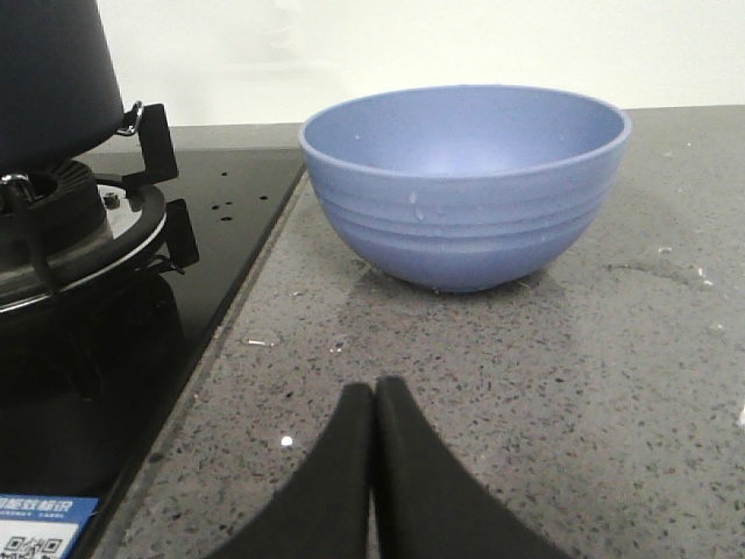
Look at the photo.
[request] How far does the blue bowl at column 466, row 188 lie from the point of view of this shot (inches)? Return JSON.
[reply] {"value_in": 8.0}
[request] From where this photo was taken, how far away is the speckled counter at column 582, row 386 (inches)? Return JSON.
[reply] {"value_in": 8.4}
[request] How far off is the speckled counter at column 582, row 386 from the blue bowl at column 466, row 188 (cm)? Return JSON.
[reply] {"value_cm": 8.5}
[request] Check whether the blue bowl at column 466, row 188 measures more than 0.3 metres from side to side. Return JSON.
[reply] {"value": false}
